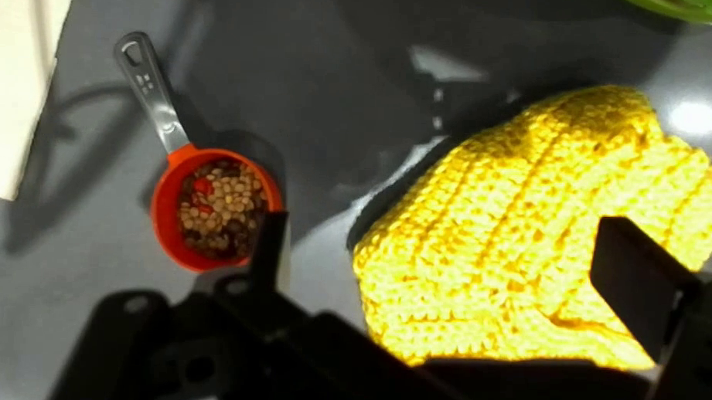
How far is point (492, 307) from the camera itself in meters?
0.27

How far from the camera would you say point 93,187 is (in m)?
0.31

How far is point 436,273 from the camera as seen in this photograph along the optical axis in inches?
10.41

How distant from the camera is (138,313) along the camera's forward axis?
104mm

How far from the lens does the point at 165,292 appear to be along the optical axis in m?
0.33

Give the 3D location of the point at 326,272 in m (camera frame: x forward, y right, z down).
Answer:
(0.332, -0.017, 0.042)

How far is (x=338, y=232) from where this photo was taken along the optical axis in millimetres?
327

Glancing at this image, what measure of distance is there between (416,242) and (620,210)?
4.08 inches

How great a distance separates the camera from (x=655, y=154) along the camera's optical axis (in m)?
0.28

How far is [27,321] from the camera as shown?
0.33 m

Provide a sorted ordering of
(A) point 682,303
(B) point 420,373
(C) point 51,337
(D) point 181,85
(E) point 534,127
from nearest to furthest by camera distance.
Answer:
1. (B) point 420,373
2. (A) point 682,303
3. (E) point 534,127
4. (D) point 181,85
5. (C) point 51,337

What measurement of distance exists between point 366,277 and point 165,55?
0.526 ft

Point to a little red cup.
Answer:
(161, 225)

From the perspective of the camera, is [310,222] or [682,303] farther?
[310,222]

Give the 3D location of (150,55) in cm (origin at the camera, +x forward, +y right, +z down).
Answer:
(29.8, -11.0, -7.8)

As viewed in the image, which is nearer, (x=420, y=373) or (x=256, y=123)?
(x=420, y=373)

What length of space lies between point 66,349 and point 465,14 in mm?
299

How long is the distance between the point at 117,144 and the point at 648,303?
0.887 ft
